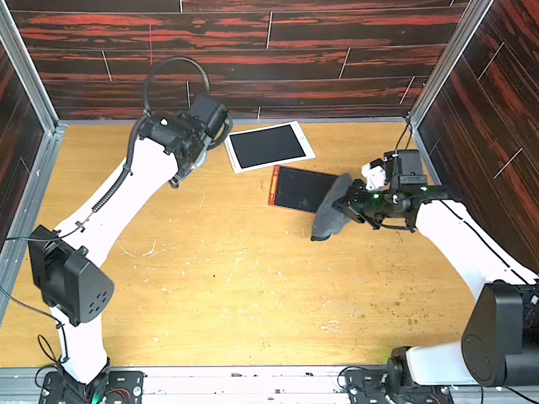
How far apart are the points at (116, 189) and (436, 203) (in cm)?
49.0
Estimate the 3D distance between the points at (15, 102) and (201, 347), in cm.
82.3
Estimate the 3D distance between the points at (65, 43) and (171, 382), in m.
0.867
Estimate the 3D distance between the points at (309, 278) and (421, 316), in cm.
25.1
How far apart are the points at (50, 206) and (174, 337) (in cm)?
49.3
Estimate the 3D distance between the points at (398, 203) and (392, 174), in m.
0.082
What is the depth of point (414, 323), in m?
0.838
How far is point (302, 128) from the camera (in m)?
1.198
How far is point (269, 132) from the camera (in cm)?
118.4
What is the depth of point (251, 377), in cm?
78.3
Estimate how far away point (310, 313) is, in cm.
85.6
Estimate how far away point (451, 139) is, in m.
1.063
